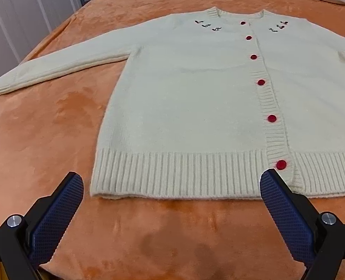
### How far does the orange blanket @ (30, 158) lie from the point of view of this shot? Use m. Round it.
About 0.30 meters.

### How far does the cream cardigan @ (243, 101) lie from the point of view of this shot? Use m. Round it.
About 0.32 meters.

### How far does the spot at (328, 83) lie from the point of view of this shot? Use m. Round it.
About 0.32 meters.

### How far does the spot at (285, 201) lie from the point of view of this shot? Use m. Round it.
About 0.08 meters.

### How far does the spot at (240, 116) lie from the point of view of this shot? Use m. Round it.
About 0.30 meters.

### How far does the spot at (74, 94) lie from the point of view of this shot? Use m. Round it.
About 0.39 meters.

